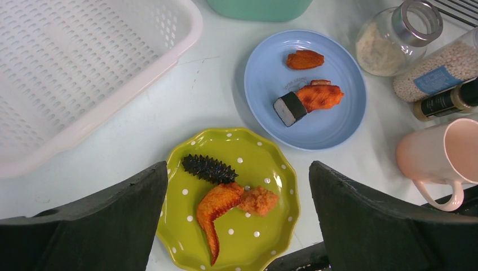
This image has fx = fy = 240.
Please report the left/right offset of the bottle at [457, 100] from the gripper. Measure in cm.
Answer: Right 32.1 centimeters.
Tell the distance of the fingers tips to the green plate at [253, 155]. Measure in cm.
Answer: ~19.9 centimeters.
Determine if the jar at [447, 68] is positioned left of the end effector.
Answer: No.
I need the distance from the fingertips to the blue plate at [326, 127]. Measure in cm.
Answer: ~27.1 centimeters.
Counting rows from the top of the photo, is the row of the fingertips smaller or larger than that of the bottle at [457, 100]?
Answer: Larger.
